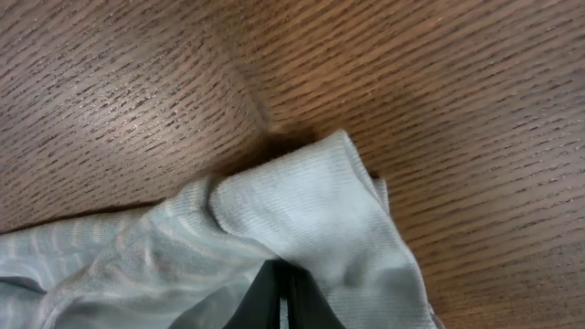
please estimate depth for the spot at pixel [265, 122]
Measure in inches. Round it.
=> 3
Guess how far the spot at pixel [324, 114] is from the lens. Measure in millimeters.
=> 79
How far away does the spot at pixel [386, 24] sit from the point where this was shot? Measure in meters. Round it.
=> 0.07
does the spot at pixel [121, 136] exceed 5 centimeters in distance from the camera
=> Yes
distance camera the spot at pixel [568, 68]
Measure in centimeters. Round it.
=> 7
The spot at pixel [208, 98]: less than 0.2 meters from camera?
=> Yes
